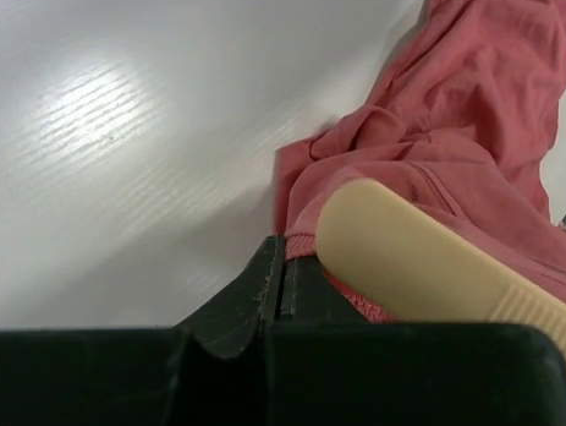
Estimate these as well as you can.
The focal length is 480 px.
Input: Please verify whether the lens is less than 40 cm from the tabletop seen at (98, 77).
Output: yes
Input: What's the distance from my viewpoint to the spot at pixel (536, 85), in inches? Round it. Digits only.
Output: 14
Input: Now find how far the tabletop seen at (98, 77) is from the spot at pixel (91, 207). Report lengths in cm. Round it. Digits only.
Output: 7
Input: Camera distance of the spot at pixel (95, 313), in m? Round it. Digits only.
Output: 0.27
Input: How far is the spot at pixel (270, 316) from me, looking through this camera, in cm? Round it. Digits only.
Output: 9
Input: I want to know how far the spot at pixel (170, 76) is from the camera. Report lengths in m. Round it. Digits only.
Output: 0.28
